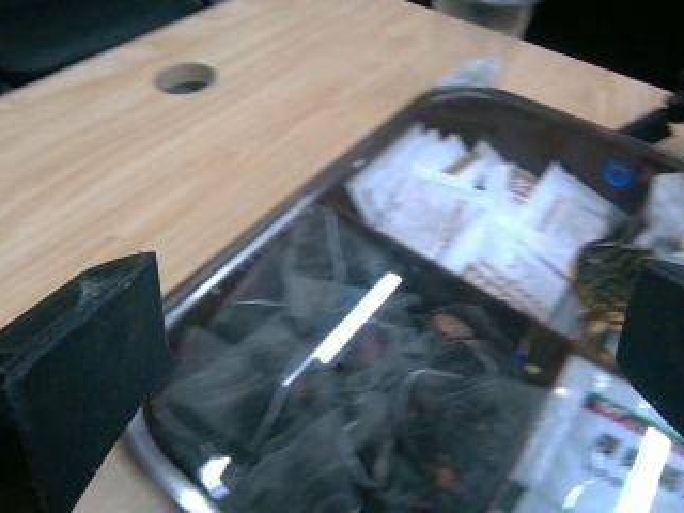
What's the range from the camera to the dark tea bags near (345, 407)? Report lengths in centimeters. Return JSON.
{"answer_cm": 15.4}
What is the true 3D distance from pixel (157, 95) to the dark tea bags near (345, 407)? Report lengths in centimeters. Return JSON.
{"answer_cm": 31.0}
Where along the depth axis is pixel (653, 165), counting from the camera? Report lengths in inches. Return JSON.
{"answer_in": 9.1}
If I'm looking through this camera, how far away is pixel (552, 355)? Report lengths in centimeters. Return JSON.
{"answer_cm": 17.1}
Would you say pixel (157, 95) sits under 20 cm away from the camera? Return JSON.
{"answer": false}
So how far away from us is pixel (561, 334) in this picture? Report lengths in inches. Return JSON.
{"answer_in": 6.8}
